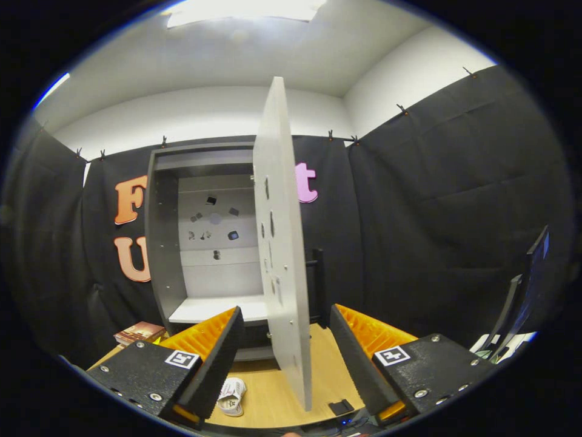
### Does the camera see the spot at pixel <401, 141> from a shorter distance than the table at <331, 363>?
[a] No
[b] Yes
a

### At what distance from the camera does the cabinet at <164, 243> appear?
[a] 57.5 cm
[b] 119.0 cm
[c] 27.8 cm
a

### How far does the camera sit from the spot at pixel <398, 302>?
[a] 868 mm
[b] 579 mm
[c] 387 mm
a

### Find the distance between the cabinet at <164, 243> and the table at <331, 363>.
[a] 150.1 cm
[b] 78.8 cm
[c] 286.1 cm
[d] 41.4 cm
b

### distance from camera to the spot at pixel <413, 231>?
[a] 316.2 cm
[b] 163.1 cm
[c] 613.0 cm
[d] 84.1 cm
d

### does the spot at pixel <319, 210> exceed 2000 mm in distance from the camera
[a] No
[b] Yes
a

